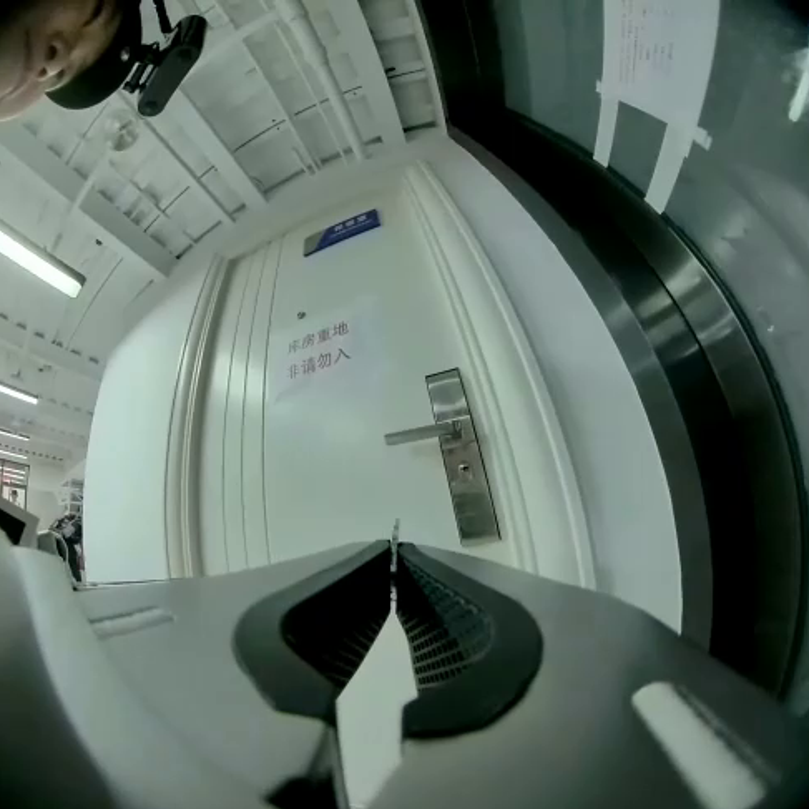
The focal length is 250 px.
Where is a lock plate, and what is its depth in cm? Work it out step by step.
Location: (462, 459)
Endpoints: (443, 373), (481, 540)
Size in pixels = √((481 − 443)² + (540 − 373)²) = 171 px
Real size ≈ 32.7 cm
Distance from the camera = focal length × real size / size in pixels = 250 × 32.7 / 171 = 47.8 cm
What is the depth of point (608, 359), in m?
0.392
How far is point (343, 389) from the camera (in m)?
0.568
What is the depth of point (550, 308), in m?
0.445
